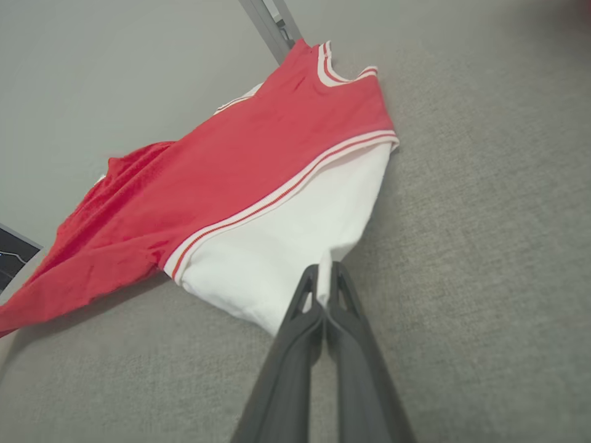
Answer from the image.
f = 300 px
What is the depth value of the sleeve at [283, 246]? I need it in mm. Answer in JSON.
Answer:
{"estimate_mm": 170}
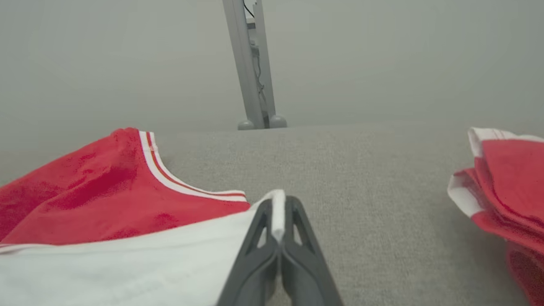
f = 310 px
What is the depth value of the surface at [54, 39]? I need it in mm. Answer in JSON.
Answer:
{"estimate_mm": 651}
